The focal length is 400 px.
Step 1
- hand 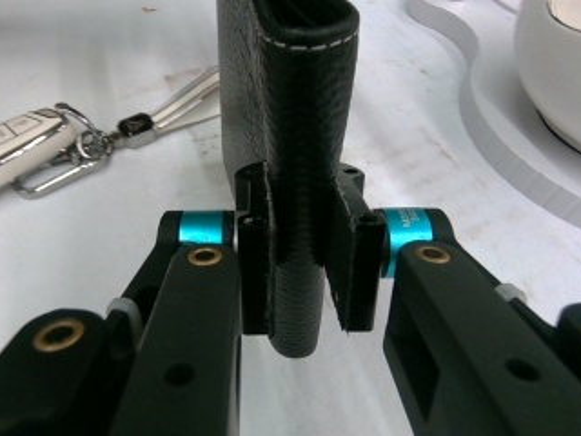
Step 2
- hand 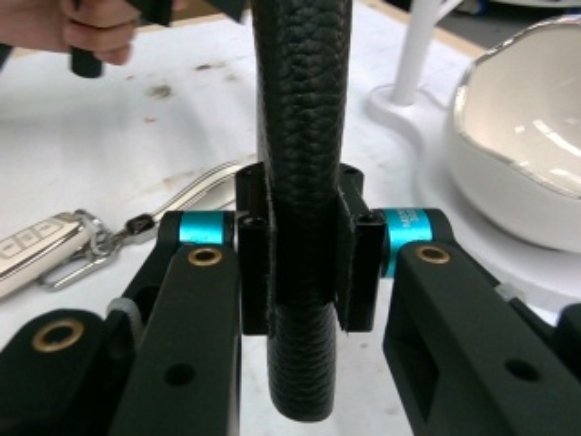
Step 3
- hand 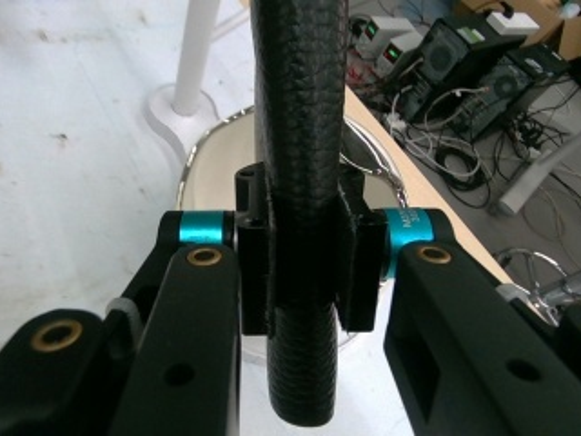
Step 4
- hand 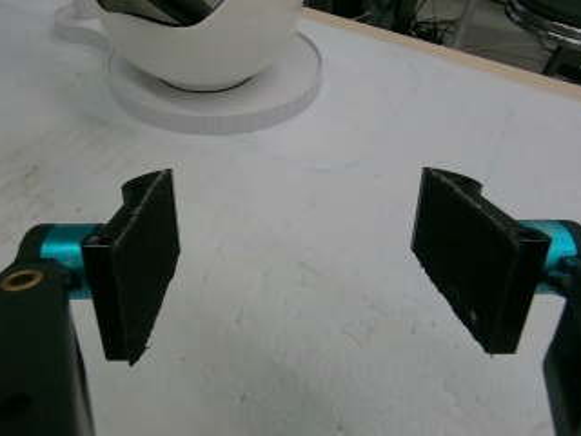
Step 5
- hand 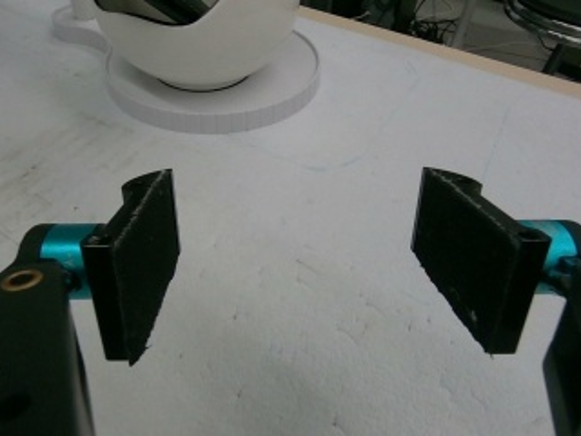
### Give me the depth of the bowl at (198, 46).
22.3 centimetres

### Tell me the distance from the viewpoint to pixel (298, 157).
25.1 centimetres

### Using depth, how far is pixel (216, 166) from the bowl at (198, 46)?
6.9 centimetres

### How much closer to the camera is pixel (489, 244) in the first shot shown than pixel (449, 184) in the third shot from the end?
127.8 centimetres

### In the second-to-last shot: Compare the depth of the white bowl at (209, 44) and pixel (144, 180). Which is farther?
the white bowl at (209, 44)

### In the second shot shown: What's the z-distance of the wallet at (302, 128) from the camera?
8.8 centimetres

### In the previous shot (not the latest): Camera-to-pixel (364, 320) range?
17.9 centimetres

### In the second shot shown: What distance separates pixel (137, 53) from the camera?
45.8 centimetres

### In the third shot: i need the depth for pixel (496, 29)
140.4 centimetres

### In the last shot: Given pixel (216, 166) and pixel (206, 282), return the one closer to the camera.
pixel (206, 282)

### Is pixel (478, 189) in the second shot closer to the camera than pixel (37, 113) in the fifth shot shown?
yes

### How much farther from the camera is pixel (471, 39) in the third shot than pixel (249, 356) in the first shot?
117.8 centimetres

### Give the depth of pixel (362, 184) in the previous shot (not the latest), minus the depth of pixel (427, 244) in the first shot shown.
15.7 centimetres

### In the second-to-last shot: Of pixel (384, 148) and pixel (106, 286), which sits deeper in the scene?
pixel (384, 148)

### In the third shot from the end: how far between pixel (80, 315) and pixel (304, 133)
5.9 centimetres

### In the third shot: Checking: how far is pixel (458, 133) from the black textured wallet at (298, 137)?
167.2 centimetres

